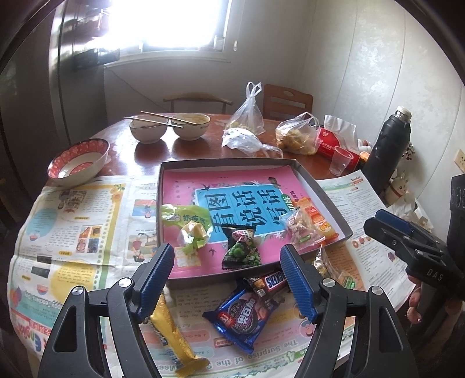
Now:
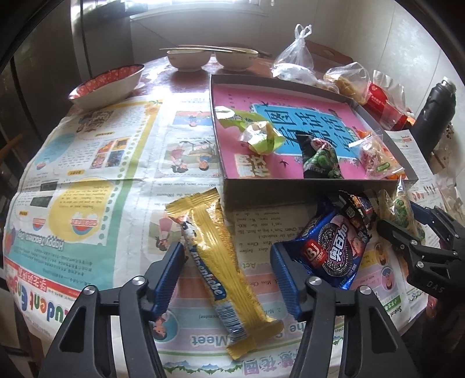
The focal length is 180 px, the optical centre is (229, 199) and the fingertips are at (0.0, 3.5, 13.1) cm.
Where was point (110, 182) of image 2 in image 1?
[92, 265]
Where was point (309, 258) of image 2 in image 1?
[223, 322]
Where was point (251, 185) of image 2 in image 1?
[180, 280]
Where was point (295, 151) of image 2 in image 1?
[223, 238]
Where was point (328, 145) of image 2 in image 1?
[245, 236]
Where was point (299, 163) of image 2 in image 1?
[225, 249]
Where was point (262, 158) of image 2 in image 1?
[195, 249]
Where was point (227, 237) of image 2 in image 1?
[166, 312]
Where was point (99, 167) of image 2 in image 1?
[83, 252]
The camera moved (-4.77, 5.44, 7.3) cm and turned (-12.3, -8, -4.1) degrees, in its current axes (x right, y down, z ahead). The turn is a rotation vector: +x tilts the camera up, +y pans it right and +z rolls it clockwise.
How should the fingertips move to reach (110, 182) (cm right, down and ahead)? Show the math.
In image 1: (92, 265)
Lens distortion: too large to triangulate
Depth: about 15.4 cm
Right of the camera: about -12.2 cm
Down from the camera: about -1.7 cm
Offset = (right, down, depth) - fingertips = (-12.2, -1.7, 15.4) - (0.0, 3.5, 13.1) = (-12.2, -5.2, 2.3) cm
Is that point where the fingertips would close? no
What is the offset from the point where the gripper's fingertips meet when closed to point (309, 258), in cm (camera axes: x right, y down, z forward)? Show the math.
In image 1: (223, 322)
Lens distortion: too large to triangulate
Depth: about 11.3 cm
Right of the camera: about 5.7 cm
Down from the camera: about 4.2 cm
Offset = (right, down, depth) - fingertips = (5.7, 4.2, 11.3) - (0.0, 3.5, 13.1) = (5.7, 0.7, -1.8) cm
Is that point where the fingertips would close? no
